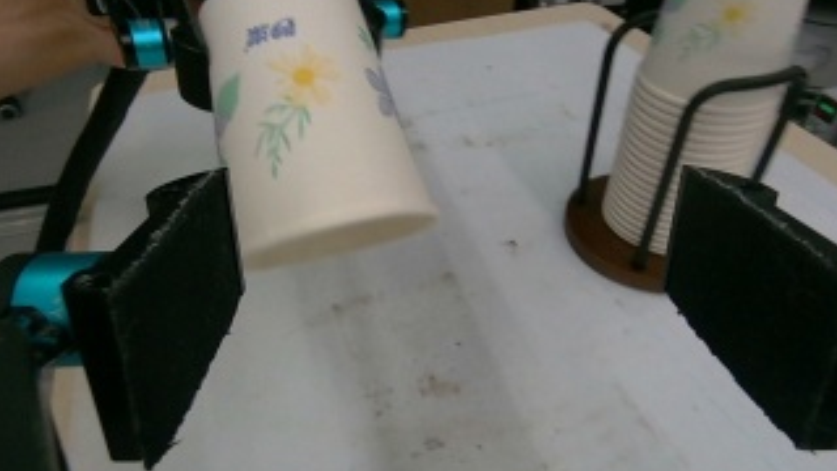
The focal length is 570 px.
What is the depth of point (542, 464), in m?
0.26
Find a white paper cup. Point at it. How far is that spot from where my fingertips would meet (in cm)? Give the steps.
Where the fingertips would meet: pixel (452, 265), depth ≈ 11.2 cm
White paper cup: pixel (328, 189), depth ≈ 14.9 cm
Forward = object depth - fingertip depth = 14.9 - 11.2 = 3.7 cm
Right of the fingertips ≈ -3.0 cm
Down from the fingertips ≈ -1.8 cm
Distance = √(forward² + right² + down²) = √(3.7² + (-3.0)² + (-1.8)²) = 5.1 cm
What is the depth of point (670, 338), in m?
0.30
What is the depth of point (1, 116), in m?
1.90
